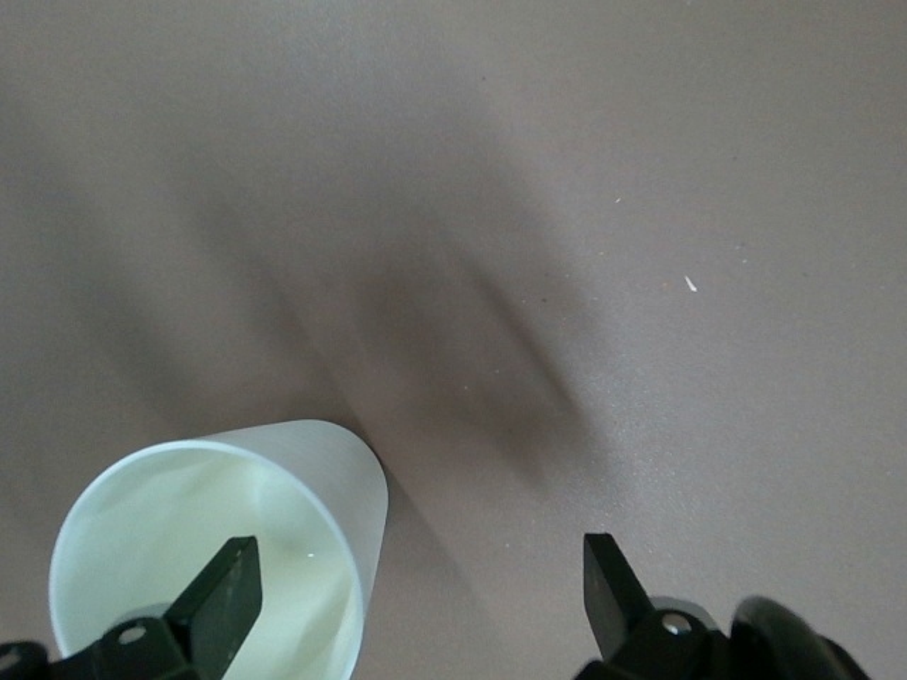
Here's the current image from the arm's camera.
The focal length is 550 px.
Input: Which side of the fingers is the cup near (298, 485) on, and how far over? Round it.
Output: left by 1 inch
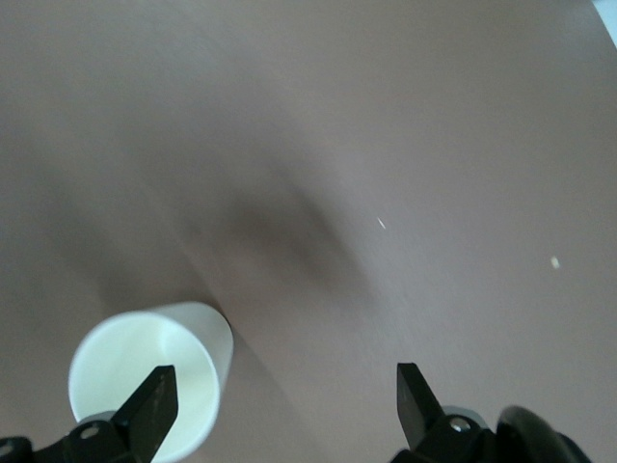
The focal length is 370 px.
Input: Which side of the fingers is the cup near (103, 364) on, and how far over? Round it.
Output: left by 4 inches
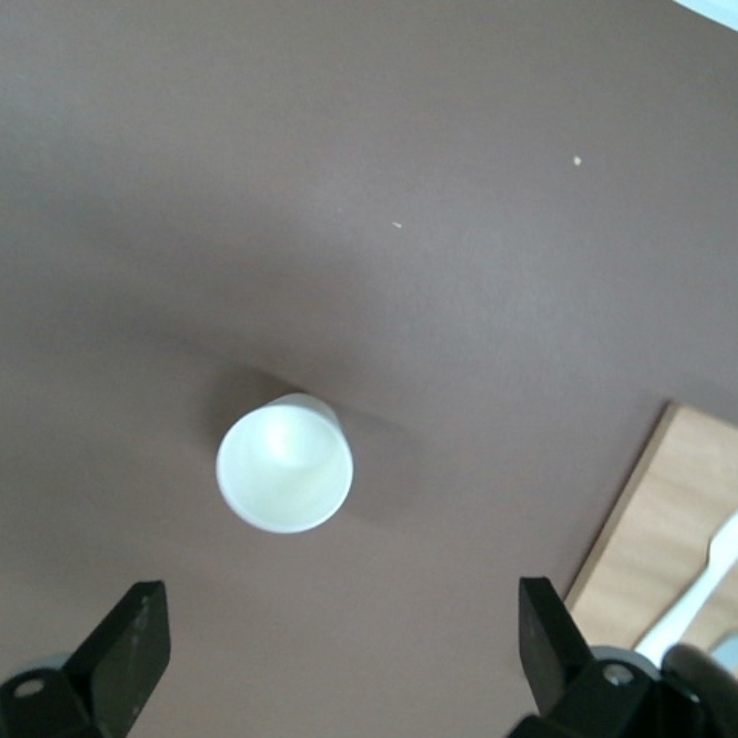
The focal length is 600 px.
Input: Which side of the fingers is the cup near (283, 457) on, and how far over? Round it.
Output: left by 2 inches
